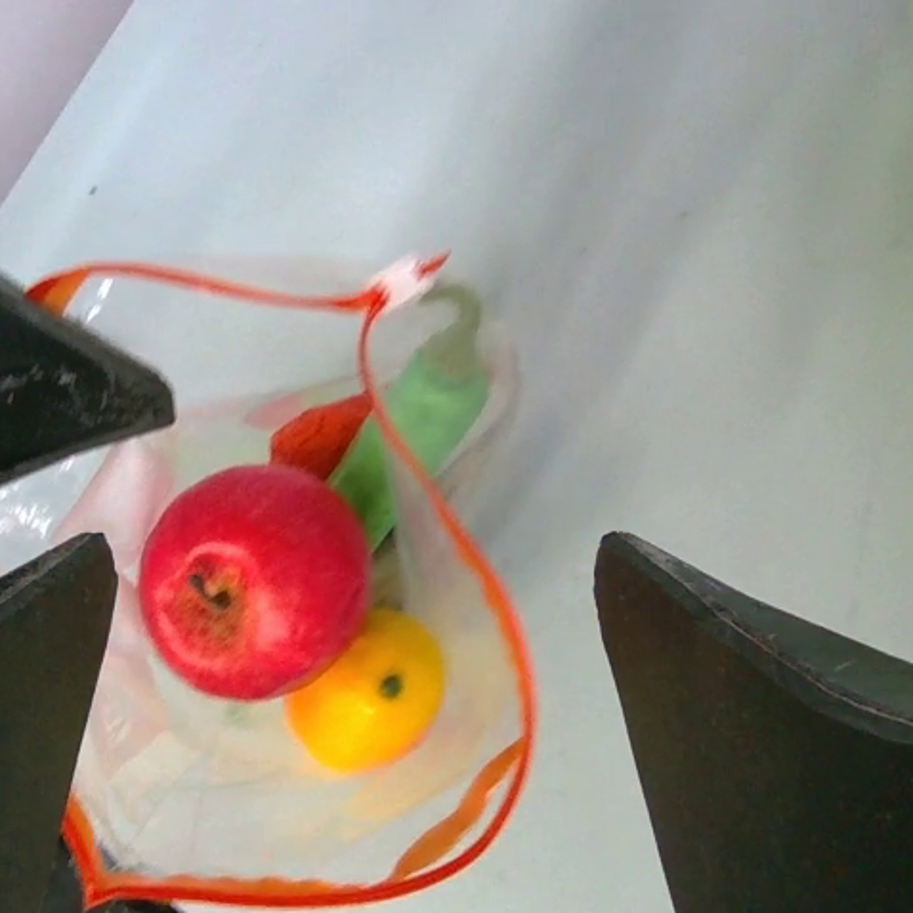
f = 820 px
Along the tool axis, the red apple at (x=256, y=560) sits beyond the tool tip by 4.9cm.
The off-center distance of the red apple at (x=256, y=560) from the gripper centerline is 2.9cm left.
